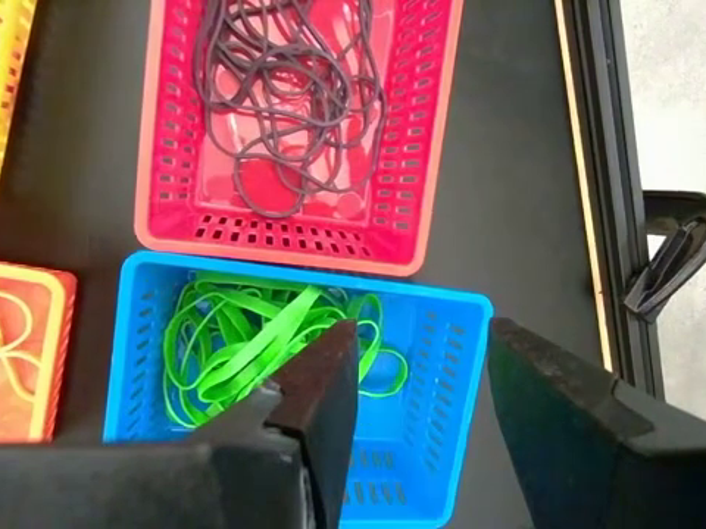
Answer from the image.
the red basket at (299, 125) distance to camera:
0.235 meters
the surface at (246, 59) distance to camera:
0.228 meters
the blue basket at (439, 366) distance to camera:
0.239 meters
